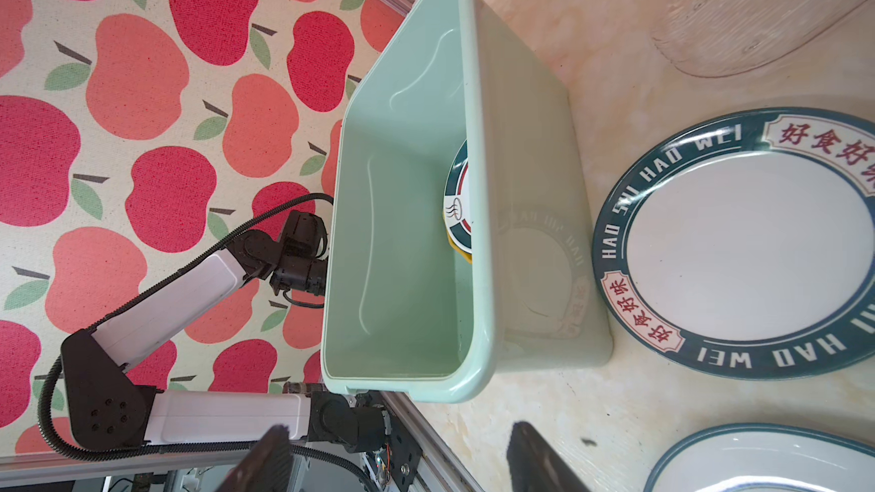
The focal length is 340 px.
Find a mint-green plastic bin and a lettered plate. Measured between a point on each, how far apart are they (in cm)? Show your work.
Mint-green plastic bin: pixel (531, 316), depth ≈ 22.8 cm
Lettered plate: pixel (732, 253), depth ≈ 24.6 cm
Offset in the image plane ≈ 16.0 cm
Depth offset = 24.6 - 22.8 = 1.8 cm
Straight-line distance = √(offset in the image plane² + depth offset²) = √(16.0² + 1.8²) = 16.1 cm
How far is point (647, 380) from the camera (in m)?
0.279
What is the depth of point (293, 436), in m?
0.464
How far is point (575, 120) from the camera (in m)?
0.383
